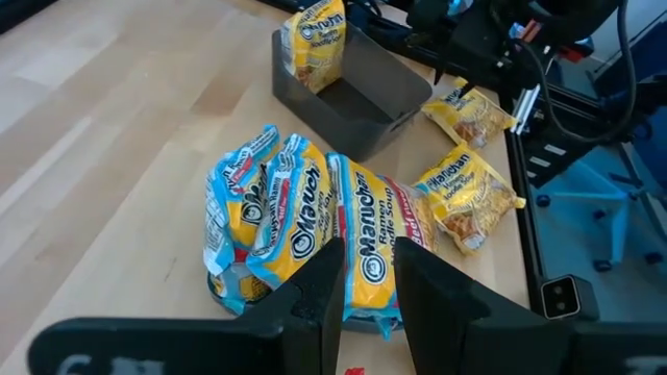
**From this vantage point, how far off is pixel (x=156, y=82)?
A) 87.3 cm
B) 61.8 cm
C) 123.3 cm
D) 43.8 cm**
D) 43.8 cm

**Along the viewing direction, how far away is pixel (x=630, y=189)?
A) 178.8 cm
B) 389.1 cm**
A) 178.8 cm

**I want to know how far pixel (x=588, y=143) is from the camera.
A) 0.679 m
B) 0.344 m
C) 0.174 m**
A) 0.679 m

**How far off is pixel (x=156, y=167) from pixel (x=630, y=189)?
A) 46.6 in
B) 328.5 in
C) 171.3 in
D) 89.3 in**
D) 89.3 in

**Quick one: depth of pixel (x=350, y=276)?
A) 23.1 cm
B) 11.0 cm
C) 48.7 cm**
A) 23.1 cm

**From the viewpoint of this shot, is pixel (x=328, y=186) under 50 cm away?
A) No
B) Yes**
B) Yes

